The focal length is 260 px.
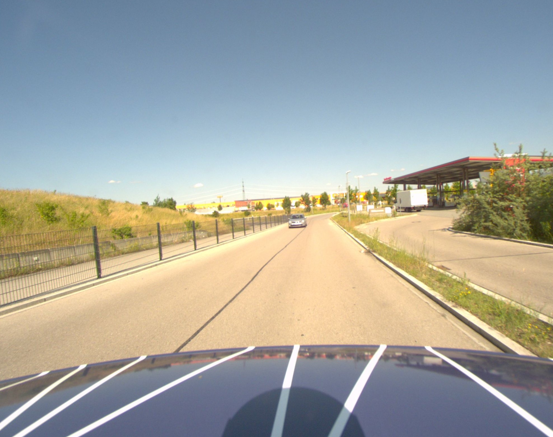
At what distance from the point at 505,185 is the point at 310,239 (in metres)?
9.70

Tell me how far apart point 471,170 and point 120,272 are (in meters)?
47.2

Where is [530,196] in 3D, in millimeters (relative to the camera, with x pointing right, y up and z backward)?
(10466, 915, -9578)

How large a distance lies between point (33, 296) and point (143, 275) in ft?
7.62

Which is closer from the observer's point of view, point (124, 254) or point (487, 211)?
point (487, 211)

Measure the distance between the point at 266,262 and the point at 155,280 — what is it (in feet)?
11.2

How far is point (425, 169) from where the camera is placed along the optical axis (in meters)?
38.4

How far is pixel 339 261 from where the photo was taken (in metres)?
8.50

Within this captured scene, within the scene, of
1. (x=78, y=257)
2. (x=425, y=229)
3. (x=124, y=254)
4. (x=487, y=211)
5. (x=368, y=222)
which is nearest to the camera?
(x=487, y=211)

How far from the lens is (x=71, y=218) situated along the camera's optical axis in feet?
65.6

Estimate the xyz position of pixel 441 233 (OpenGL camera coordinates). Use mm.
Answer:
(8835, -789, -12857)

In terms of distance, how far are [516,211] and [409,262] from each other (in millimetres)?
7386

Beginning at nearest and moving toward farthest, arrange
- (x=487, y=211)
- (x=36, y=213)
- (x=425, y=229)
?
(x=487, y=211), (x=425, y=229), (x=36, y=213)

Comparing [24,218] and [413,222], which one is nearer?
[24,218]

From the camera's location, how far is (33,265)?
10057 mm

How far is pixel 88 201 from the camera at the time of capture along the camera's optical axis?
28.4 m

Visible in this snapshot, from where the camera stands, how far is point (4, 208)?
1559 cm

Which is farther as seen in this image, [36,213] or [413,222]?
[413,222]

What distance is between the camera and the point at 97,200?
3121 cm

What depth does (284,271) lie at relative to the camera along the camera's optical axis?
293 inches

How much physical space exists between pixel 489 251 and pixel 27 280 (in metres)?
15.1

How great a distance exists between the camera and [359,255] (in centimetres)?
934

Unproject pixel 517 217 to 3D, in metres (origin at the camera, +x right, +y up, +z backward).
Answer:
(8.38, 0.04, -8.13)
